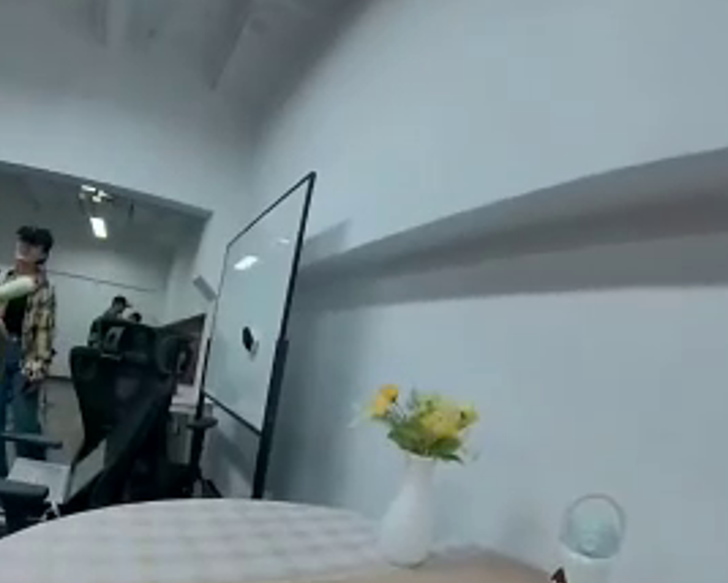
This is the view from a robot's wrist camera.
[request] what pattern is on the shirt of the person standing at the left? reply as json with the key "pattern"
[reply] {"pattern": "plaid"}
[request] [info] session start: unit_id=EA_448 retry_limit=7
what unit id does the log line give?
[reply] it's EA_448
[request] Work out how far pixel [410, 352] is from the camera's viewpoint.
[reply] 1.27 m.
[request] More than 3 m between the camera and the whiteboard @ [271, 333]?
[reply] Nope.
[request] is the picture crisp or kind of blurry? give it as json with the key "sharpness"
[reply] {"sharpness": "kind of blurry"}
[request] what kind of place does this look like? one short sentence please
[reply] it looks like an indoor office or workspace with pale walls.
